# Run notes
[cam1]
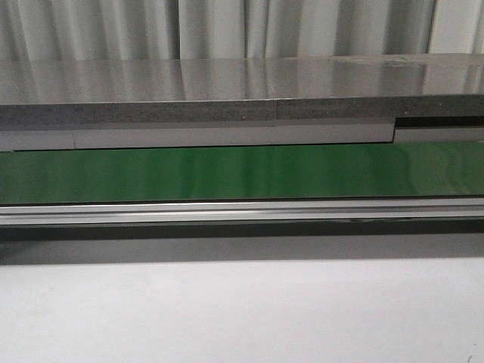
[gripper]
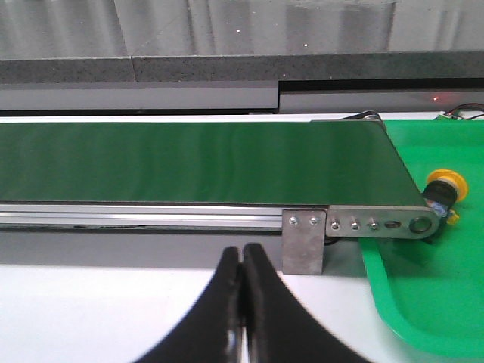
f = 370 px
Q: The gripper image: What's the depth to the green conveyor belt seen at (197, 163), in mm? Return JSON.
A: {"estimate_mm": 350}
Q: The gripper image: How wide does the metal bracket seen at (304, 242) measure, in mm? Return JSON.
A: {"estimate_mm": 33}
